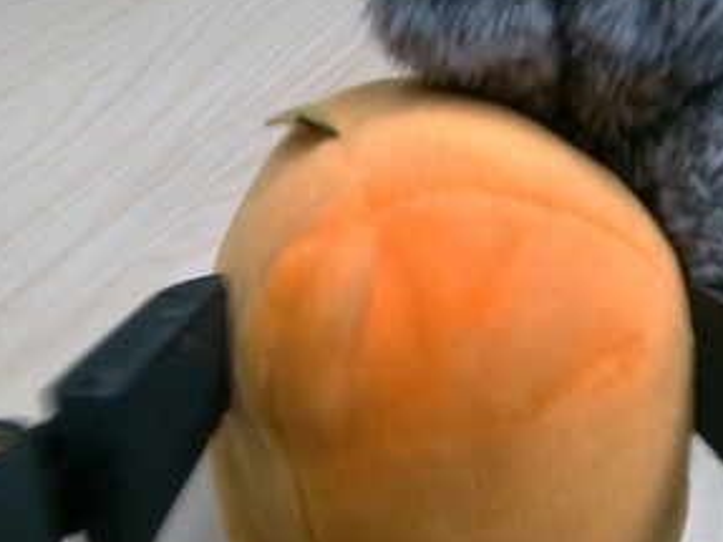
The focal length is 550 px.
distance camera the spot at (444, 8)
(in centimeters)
about 8.1 cm
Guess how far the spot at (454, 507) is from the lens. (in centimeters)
about 6.9 cm
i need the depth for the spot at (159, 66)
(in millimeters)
about 326 mm
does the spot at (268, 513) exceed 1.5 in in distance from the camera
yep
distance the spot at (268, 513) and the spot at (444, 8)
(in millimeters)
about 79 mm
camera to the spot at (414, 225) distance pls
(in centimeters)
about 7.1 cm
